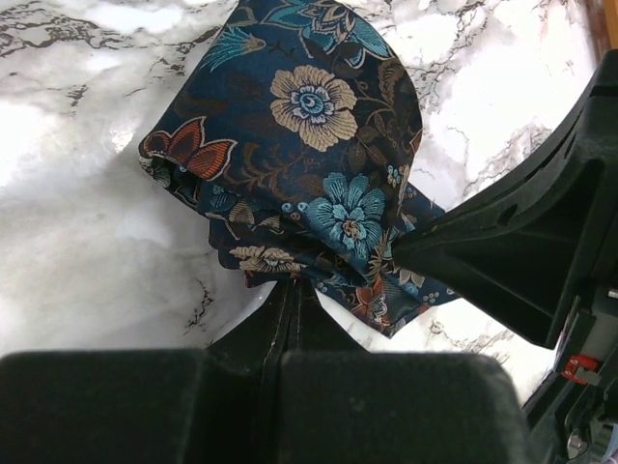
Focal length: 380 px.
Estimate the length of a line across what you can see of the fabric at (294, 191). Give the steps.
Actual span ~ 8.5 cm
Edge pixels: (218, 254), (416, 94)
Span in the image = sqrt((416 - 218)**2 + (254 - 94)**2) = 255 px
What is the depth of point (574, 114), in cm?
11.4
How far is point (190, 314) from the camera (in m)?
0.145
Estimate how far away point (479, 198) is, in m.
0.155
